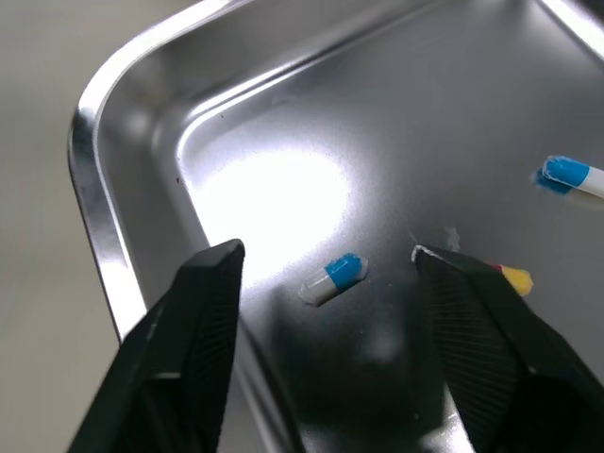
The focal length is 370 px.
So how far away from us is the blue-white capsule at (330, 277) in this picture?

12.2 cm.

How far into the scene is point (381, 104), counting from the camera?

14.2 cm.

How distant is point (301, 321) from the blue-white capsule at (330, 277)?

1.7 cm.

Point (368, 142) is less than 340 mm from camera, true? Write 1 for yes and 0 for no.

1

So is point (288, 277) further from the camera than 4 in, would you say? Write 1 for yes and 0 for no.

1

